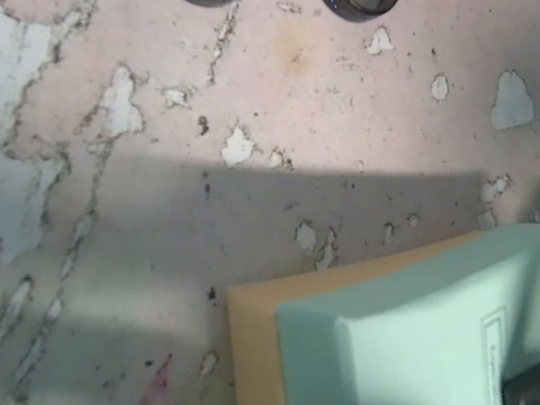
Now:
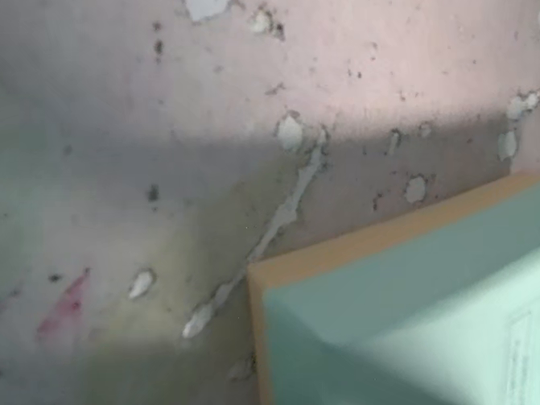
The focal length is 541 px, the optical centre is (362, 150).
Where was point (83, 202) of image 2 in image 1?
[164, 305]
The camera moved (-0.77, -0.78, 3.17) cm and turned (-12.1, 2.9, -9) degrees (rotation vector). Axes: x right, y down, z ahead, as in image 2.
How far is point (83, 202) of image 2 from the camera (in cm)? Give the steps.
In image 1: (164, 305)
Lens distortion: small, but non-square pixels can throw off triangulation
Estimated depth ~ 7.5 cm
